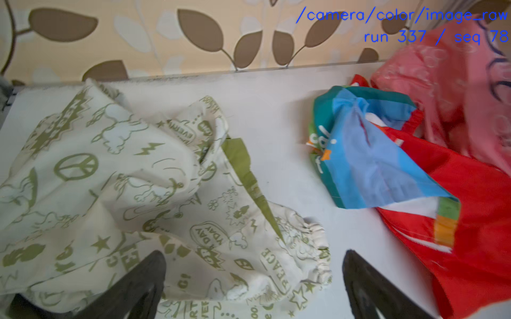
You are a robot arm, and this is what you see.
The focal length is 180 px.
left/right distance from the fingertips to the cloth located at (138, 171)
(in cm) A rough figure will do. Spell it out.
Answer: left by twelve centimetres
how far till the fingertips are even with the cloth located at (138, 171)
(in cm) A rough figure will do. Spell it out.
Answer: ten centimetres
